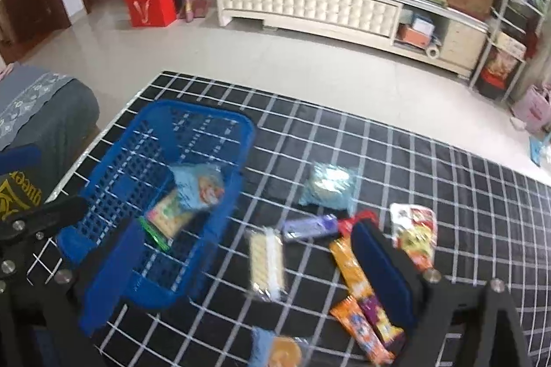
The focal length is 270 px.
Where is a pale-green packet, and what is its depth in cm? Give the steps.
Pixel: (328, 184)
Opposite edges: (326, 208), (334, 165)
Apparent span = sqrt((334 - 326)**2 + (208 - 165)**2) = 44 px
Actual span ~ 6.7 cm
Distance = focal length * actual span / apparent span = 270 * 6.7 / 44 = 41.1 cm
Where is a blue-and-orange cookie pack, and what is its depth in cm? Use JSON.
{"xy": [276, 356], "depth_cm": 24.2}
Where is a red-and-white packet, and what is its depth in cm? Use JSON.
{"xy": [414, 234], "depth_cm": 33.3}
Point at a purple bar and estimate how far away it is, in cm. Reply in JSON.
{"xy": [309, 225], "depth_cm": 35.9}
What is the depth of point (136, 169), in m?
0.376
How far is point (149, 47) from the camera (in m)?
1.657
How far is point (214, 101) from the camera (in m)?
0.568
